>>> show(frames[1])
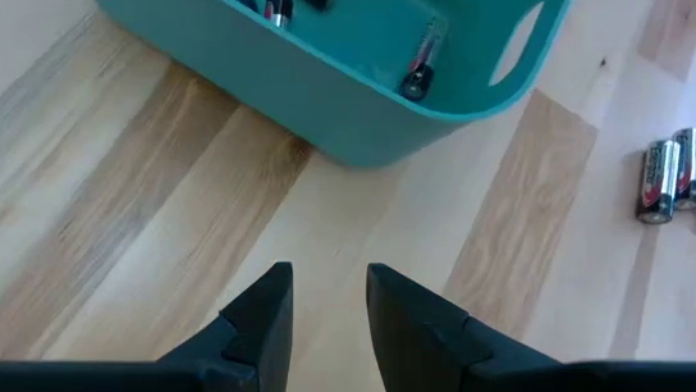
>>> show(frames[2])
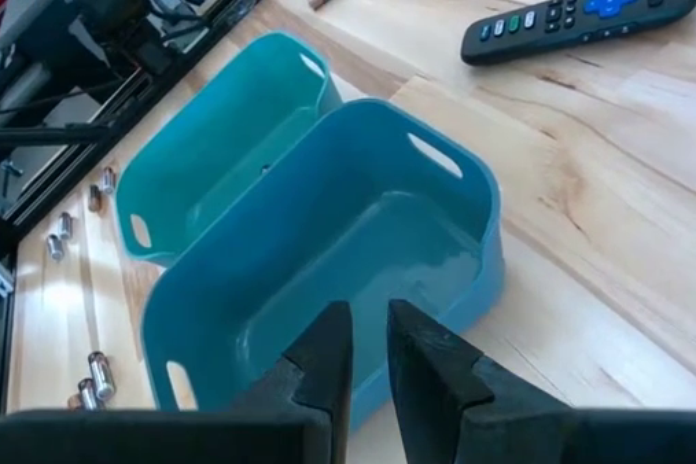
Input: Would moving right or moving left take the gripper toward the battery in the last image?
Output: left
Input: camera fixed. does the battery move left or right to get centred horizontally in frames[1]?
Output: left
